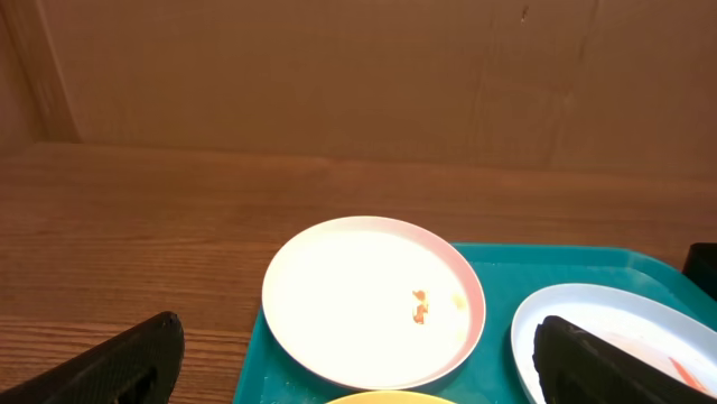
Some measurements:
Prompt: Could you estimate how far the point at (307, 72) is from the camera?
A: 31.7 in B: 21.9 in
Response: B

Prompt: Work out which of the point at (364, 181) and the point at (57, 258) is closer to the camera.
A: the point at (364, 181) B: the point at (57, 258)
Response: B

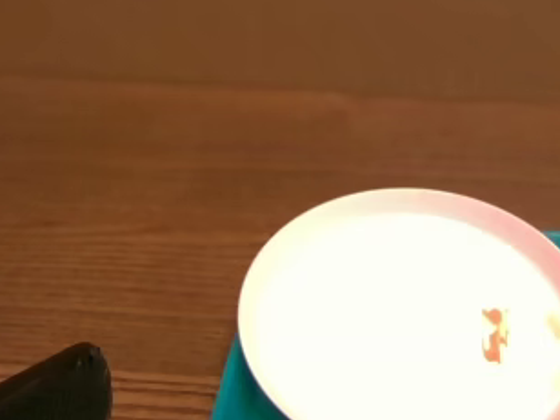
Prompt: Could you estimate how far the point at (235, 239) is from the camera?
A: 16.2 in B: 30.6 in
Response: A

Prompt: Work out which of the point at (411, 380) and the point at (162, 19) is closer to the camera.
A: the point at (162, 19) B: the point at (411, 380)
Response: B

